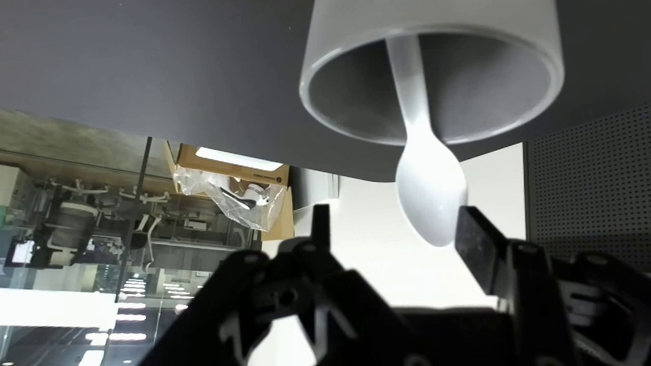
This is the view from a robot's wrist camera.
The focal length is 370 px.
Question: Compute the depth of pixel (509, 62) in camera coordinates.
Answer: 0.142 meters, roughly.

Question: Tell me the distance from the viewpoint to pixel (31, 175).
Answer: I'd estimate 4.230 meters.

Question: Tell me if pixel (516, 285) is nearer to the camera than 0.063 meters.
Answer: Nope.

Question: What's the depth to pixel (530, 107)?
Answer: Its depth is about 0.134 meters.

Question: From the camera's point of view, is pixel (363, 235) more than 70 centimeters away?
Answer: Yep.

